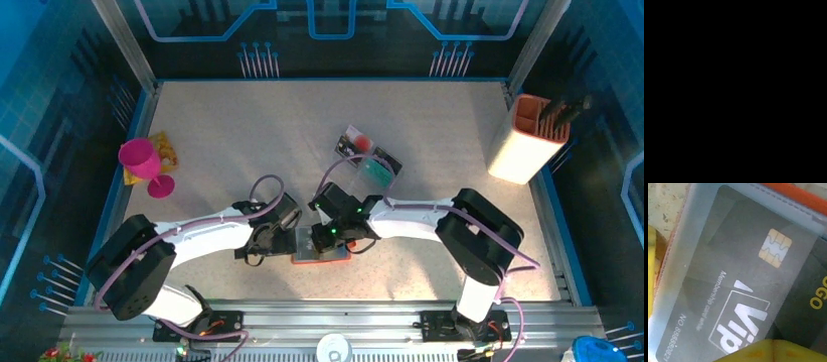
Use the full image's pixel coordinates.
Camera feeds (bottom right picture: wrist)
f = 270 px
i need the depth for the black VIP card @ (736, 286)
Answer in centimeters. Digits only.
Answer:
10.4
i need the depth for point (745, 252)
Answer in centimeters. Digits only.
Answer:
9.9
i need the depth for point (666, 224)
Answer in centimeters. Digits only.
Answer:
12.4
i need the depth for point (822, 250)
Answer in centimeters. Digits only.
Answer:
8.3
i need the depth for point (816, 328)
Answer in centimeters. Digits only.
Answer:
8.9
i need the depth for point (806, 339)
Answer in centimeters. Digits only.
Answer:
9.2
